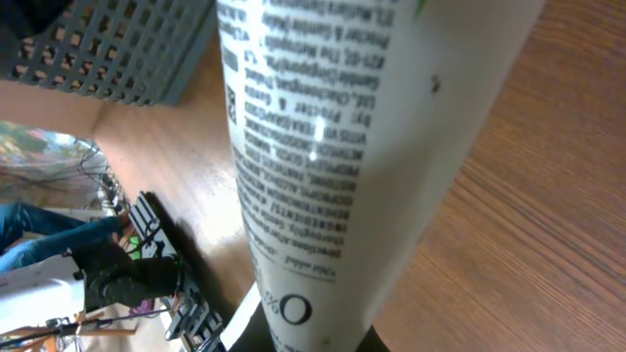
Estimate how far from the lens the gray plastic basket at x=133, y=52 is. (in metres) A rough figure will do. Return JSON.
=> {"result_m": 0.51}
